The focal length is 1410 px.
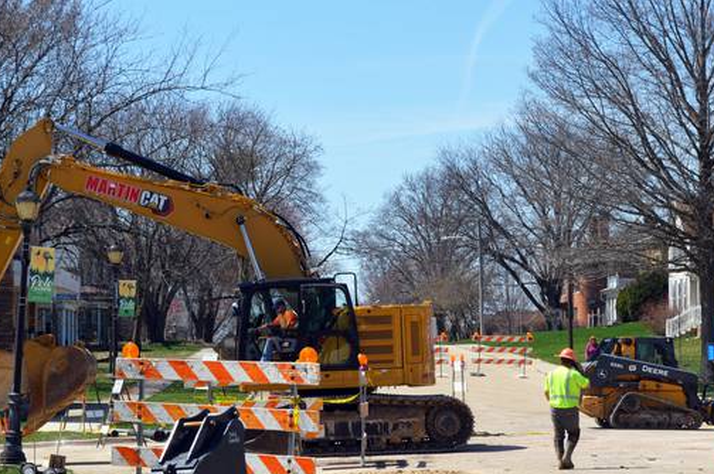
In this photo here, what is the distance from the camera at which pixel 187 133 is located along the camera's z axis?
49.9 metres

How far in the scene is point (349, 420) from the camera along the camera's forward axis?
24.1m

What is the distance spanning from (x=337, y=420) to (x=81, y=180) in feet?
19.6

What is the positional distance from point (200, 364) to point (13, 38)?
29519mm

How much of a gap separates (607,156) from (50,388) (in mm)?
20643

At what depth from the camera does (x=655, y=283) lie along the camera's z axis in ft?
259

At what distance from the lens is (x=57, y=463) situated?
69.8 feet

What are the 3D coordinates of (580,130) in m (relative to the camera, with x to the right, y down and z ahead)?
(6.47, -3.08, 40.80)

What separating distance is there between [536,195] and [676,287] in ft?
38.9

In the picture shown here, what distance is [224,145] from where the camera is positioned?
6085 cm

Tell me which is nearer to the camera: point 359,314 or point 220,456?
point 220,456

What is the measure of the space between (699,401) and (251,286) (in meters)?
11.4

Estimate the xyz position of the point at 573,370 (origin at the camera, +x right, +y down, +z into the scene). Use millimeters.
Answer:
(3154, 1945, 20536)

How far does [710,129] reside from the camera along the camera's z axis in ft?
129

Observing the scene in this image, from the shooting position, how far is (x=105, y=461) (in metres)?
24.7

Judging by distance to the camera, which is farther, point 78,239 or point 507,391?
point 78,239

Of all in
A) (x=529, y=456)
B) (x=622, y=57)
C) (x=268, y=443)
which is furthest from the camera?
(x=622, y=57)

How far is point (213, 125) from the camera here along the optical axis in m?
52.1

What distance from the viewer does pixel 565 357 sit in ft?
66.8

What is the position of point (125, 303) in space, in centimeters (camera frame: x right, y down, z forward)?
(-645, 186, 3951)

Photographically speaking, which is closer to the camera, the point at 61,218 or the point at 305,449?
the point at 305,449

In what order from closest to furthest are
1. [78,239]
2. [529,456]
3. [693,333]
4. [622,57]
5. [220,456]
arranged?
[220,456] → [529,456] → [622,57] → [78,239] → [693,333]

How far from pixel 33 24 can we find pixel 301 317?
21.9m
